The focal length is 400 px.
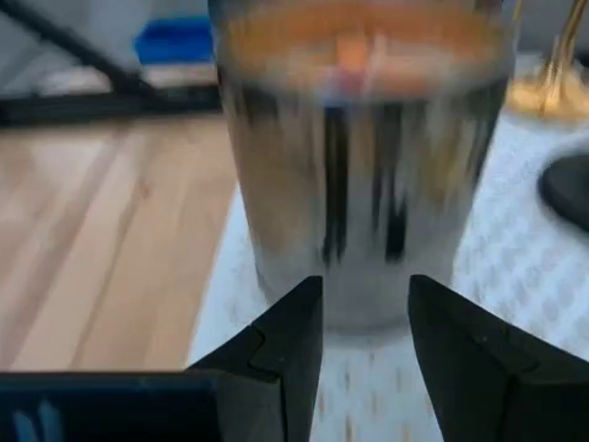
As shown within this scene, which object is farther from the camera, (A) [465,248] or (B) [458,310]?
(A) [465,248]

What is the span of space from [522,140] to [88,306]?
33.1 cm

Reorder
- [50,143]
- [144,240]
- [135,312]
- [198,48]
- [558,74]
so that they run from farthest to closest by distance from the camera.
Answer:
[198,48]
[50,143]
[144,240]
[135,312]
[558,74]

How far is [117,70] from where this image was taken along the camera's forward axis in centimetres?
51.0

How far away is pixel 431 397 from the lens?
8.6 centimetres

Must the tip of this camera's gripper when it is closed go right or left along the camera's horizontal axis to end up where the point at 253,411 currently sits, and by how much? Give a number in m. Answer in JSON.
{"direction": "left", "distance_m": 0.024}

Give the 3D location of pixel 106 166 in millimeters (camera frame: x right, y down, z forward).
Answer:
(-216, -63, 474)

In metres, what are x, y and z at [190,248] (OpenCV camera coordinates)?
(-0.092, 0.025, 0.363)

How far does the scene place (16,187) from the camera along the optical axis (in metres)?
0.46

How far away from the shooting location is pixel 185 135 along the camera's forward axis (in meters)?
0.51

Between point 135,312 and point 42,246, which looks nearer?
point 135,312

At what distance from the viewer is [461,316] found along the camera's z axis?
75 mm

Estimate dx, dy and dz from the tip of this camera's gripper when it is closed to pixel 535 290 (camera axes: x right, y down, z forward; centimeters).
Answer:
(6.8, 0.6, 2.9)

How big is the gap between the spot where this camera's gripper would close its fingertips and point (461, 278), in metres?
0.06

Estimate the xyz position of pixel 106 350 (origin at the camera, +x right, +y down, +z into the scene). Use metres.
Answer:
(-0.136, 0.094, 0.296)

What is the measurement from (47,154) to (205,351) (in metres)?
0.47

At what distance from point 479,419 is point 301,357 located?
1.26 inches

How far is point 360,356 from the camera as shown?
5.00 inches

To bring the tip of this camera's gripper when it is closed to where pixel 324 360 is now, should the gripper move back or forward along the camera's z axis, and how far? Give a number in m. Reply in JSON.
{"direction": "forward", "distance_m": 0.020}

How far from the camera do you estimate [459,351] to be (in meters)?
0.07

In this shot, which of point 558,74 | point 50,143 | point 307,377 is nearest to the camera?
point 307,377

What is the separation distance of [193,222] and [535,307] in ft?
1.03

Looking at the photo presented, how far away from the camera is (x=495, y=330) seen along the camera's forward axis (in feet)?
0.22

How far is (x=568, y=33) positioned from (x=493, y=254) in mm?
151

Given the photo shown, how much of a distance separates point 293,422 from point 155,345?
256 mm

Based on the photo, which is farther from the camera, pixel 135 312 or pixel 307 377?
pixel 135 312

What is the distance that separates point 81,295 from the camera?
13.22 inches
